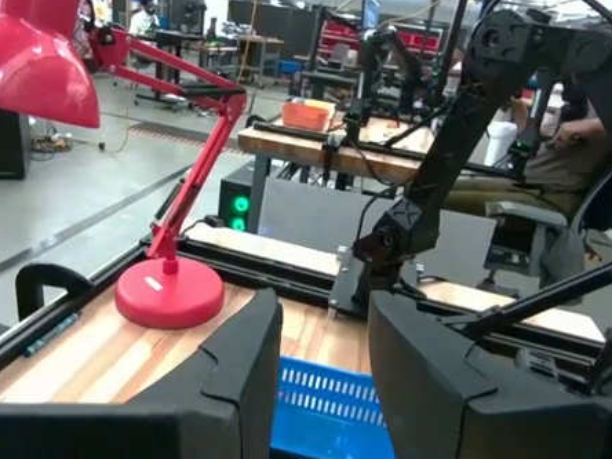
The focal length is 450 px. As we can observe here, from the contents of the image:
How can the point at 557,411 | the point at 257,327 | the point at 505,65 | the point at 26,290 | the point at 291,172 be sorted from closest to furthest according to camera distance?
the point at 557,411 → the point at 257,327 → the point at 505,65 → the point at 26,290 → the point at 291,172

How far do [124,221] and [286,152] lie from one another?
162.0 centimetres

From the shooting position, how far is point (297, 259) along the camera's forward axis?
780mm

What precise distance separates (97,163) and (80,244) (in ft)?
5.09

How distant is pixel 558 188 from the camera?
185.7 cm

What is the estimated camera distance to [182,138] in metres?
5.05

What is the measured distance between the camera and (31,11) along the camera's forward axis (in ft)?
1.06

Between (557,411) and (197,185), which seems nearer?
(557,411)

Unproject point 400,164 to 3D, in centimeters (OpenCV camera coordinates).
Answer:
(33.7, -23.3, 162.6)

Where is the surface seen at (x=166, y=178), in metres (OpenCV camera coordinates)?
(-1.192, -0.433, 3.746)

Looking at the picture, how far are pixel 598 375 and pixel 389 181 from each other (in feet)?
4.15

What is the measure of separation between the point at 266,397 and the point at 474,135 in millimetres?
506

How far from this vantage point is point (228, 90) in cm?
59.5

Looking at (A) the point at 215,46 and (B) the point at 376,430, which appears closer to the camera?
(B) the point at 376,430

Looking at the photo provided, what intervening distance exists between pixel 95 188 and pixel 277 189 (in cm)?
221.1

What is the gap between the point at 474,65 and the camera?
48.6 centimetres

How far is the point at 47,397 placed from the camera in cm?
43.1

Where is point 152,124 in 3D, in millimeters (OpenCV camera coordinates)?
(-1875, -1274, 5360)

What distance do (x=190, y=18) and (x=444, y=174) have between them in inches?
216.64

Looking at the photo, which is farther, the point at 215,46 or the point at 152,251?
the point at 215,46

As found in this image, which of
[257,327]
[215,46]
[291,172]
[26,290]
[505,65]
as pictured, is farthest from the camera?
[215,46]

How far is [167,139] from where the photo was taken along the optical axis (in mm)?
4908

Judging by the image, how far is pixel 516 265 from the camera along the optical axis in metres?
1.95
